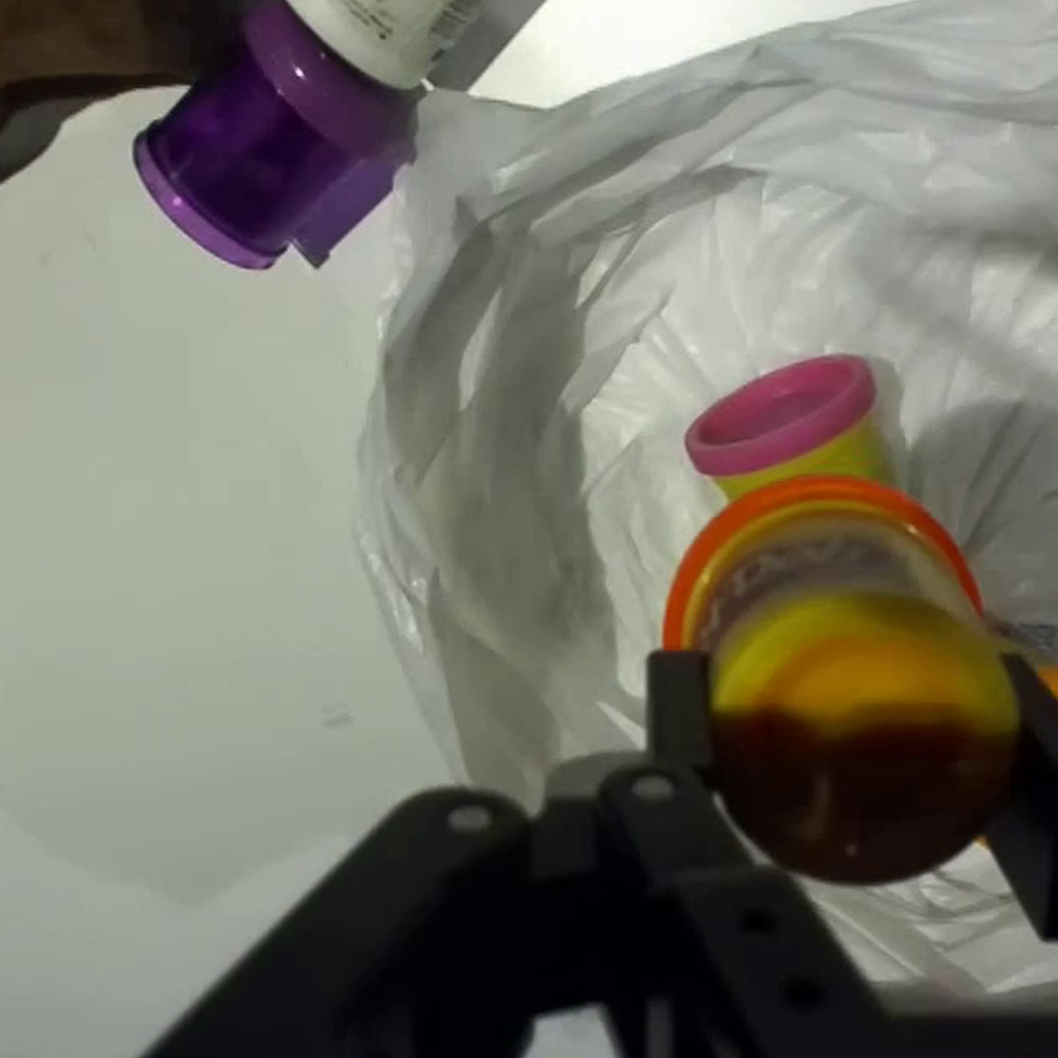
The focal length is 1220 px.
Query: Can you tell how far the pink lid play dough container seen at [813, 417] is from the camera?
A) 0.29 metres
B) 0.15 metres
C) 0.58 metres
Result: A) 0.29 metres
